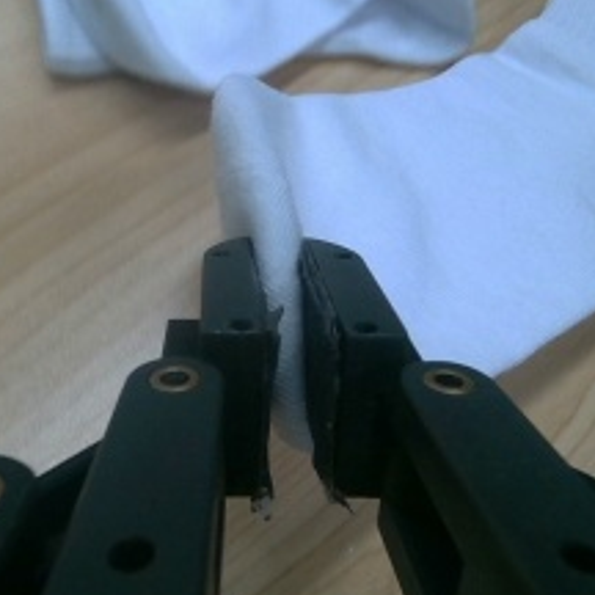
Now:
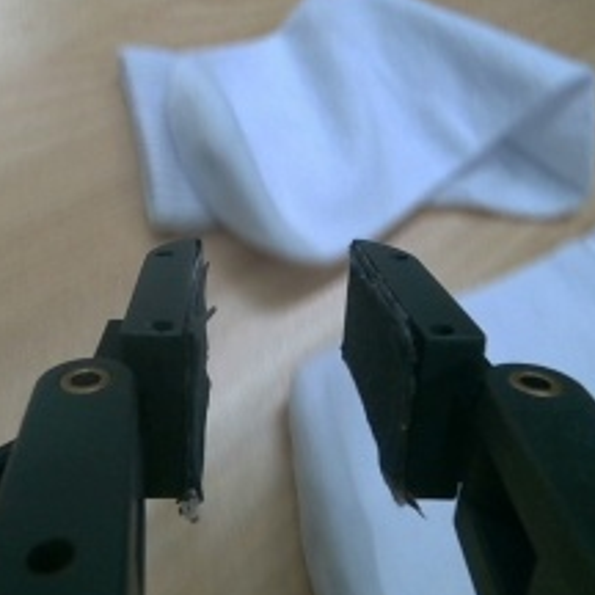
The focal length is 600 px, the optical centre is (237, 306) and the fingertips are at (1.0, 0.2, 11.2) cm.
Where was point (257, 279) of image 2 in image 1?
[153, 117]
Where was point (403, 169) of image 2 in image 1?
[291, 15]
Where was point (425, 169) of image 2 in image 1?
[314, 18]
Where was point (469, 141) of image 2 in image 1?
out of view
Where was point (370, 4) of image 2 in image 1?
out of view
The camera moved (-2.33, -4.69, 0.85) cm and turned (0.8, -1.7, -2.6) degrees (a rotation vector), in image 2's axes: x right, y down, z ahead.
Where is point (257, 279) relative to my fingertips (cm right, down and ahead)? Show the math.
Same point in image 1: (153, 117)
Lens distortion: small
Without the rotation = (153, 117) rotated by (-0.8, 1.7, 2.6) degrees = (180, 124)
Parallax in y = 124 - 279 = -155 px
Pixels from centre = 124 - 306 = -182 px
Depth = (focal length * move down - pixels from centre * move ahead) / parallax = (600 * (-4.69) - (-182) * 0.85) / (-155) = (-2814 - (-154.7)) / (-155) = -2659.3 / (-155) = 17.2 cm
Right of the camera = (x - centre x) * depth / focal length = (257 - 237) * 17.2 / 600 = 0.6 cm
Down from the camera = (y - centre y) * depth / focal length = (279 - 306) * 17.2 / 600 = -0.8 cm
Offset = (right, down, depth) - fingertips = (0.6, -0.8, 17.2) - (1.0, 0.2, 11.2) = (-0.4, -1.0, 6.0) cm
Is that point where the fingertips would close? no
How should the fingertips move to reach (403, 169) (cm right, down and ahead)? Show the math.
Same point in image 1: (291, 15)
Lens distortion: small
Without the rotation = (291, 15) rotated by (-0.8, 1.7, 2.6) degrees = (322, 27)
Parallax in y = 27 - 169 = -142 px
Pixels from centre = 27 - 306 = -279 px
Depth = (focal length * move down - pixels from centre * move ahead) / parallax = (600 * (-4.69) - (-279) * 0.85) / (-142) = (-2814 - (-237.15)) / (-142) = -2576.85 / (-142) = 18.1 cm
Right of the camera = (x - centre x) * depth / focal length = (403 - 237) * 18.1 / 600 = 5.0 cm
Down from the camera = (y - centre y) * depth / focal length = (169 - 306) * 18.1 / 600 = -4.1 cm
Offset = (right, down, depth) - fingertips = (5.0, -4.1, 18.1) - (1.0, 0.2, 11.2) = (4.0, -4.3, 6.9) cm
Is that point where the fingertips would close? no
